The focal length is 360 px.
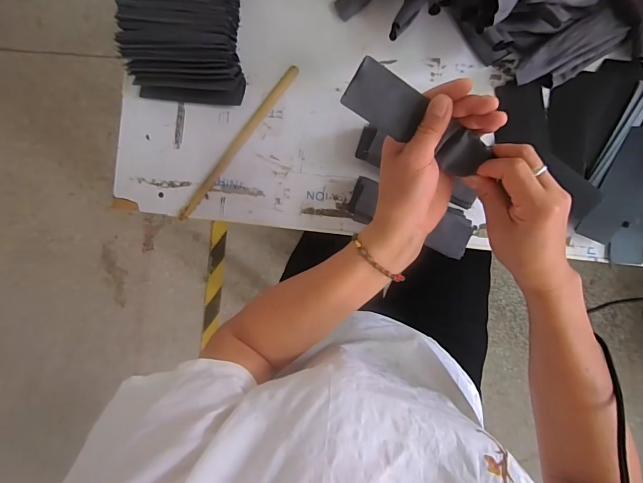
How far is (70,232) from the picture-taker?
1.342m

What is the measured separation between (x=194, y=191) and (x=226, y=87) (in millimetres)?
152

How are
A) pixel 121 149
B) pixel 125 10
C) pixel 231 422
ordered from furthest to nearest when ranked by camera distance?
pixel 121 149, pixel 125 10, pixel 231 422

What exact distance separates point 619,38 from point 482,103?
34.7cm

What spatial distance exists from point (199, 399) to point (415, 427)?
16.6 centimetres

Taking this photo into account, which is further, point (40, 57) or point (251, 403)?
point (40, 57)

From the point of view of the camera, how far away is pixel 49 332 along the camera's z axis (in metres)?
1.372

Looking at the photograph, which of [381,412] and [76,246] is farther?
[76,246]

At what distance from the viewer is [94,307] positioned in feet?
4.445

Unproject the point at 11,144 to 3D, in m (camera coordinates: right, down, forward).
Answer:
(-1.129, -0.353, 1.315)

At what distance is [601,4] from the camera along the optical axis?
468mm

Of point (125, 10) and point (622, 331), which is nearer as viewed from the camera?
point (125, 10)

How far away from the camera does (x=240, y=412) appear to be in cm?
26.7

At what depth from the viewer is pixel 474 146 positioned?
321 millimetres

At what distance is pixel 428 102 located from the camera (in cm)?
31.3

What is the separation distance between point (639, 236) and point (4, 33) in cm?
199.2

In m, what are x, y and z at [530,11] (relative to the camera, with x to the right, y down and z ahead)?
(0.257, -0.282, 0.443)

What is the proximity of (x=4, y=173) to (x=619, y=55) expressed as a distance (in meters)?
1.831

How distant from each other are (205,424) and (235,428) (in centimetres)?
2.3

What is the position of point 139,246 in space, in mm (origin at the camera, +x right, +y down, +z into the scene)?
(-676, 20, 1344)

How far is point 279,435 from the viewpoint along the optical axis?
24.9 centimetres

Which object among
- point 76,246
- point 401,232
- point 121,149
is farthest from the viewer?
point 76,246

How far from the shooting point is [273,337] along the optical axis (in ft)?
1.203
